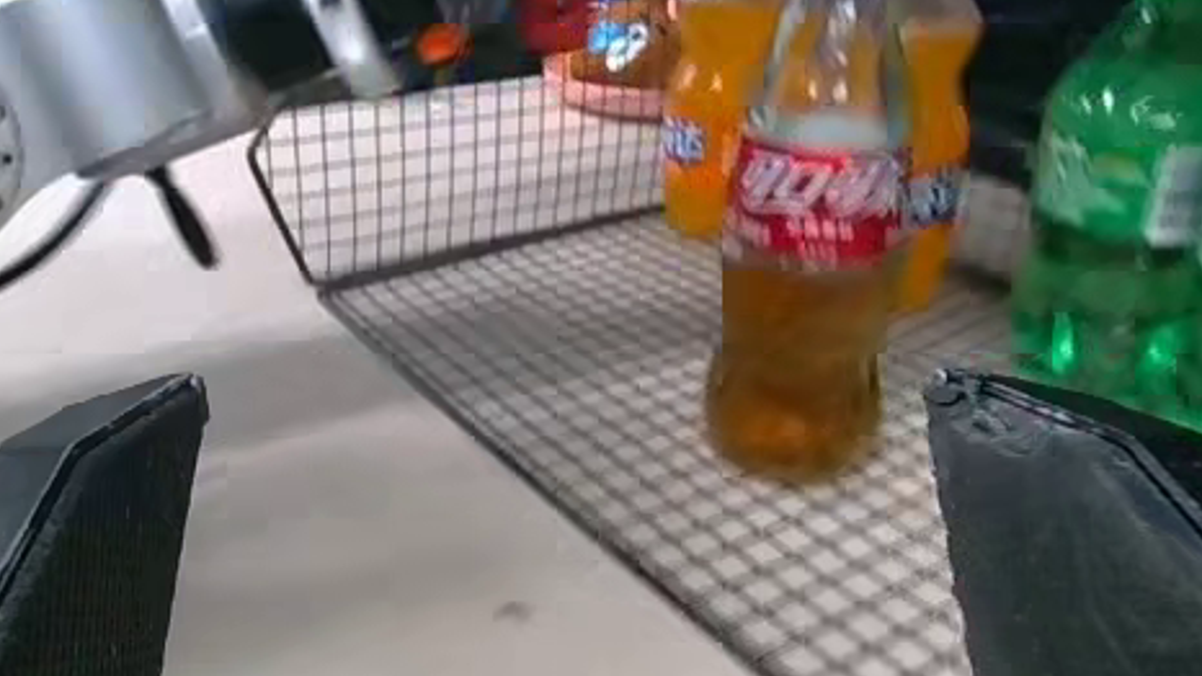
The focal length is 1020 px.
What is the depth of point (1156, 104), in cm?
30.7
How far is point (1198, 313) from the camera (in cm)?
31.7
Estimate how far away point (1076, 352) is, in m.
0.350
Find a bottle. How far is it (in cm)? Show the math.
Pixel: (816, 215)
Edges: (737, 165), (904, 182)
Span in pixels = √((904 − 737)² + (182 − 165)²) = 168 px
Real span ≈ 4.7 cm
Distance = focal length × real span / span in pixels = 1020 × 4.7 / 168 = 28.5 cm
